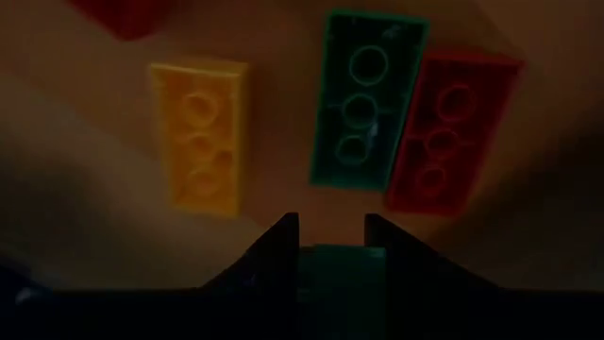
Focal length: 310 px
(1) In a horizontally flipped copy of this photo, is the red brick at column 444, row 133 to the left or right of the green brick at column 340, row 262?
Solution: Left
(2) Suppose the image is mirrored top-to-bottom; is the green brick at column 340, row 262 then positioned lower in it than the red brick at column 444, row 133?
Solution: No
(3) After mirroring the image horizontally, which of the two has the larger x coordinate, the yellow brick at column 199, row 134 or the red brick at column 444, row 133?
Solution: The yellow brick
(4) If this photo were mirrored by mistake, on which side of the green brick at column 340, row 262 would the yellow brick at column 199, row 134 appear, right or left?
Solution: Right
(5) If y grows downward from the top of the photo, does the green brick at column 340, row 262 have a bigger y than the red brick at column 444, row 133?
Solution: Yes
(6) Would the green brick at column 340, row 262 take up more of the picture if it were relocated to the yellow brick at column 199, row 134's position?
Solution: No
